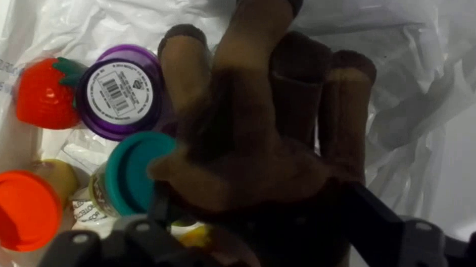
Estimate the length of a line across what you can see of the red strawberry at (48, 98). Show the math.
True size ≈ 4.2 cm
Endpoints: (46, 128), (53, 58)
Size in pixels = √((53 - 46)² + (128 - 58)²) = 70 px
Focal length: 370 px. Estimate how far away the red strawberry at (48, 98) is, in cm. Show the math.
Distance from the camera = focal length × true size / size in pixels = 370 × 4.2 / 70 = 22.2 cm
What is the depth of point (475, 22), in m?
0.189
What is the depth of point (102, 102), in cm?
20.5
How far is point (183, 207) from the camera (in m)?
0.149
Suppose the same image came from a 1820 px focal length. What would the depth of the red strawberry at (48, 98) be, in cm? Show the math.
Distance from the camera = focal length × true size / size in pixels = 1820 × 4.2 / 70 = 109.2 cm
